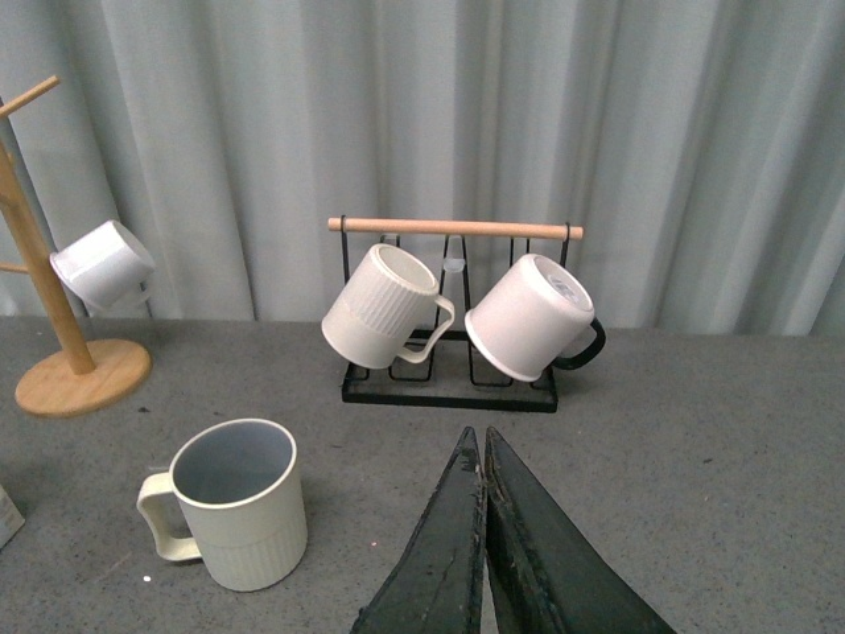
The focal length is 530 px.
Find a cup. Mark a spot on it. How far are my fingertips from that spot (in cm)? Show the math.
Where the fingertips would meet: pixel (464, 441), depth ≈ 10.0 cm
Cup: pixel (233, 478), depth ≈ 39.8 cm
Forward = object depth − fingertip depth = 39.8 − 10.0 = 29.8 cm
Right of the fingertips ≈ -15.3 cm
Down from the fingertips ≈ 9.6 cm
Straight-line distance = √(forward² + right² + down²) = √(29.8² + (-15.3)² + 9.6²) = 34.8 cm
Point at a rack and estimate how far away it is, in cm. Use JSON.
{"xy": [468, 383], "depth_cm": 58.4}
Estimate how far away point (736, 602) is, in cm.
36.7
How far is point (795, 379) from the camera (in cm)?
59.8
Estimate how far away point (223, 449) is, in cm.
38.4
